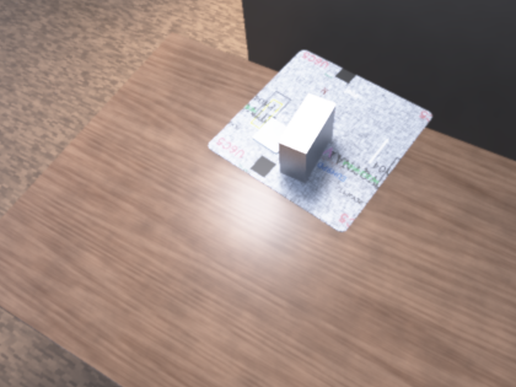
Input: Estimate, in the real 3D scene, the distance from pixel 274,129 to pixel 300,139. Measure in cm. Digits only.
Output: 15.0
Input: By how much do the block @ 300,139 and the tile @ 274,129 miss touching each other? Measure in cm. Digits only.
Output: 1.4
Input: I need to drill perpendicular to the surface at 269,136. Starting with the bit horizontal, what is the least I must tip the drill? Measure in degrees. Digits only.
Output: 90
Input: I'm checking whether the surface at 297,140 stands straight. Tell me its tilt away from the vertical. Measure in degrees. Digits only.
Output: 90
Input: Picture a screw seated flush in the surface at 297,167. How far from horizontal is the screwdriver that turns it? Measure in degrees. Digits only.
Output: 0
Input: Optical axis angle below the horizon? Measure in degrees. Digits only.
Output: 59
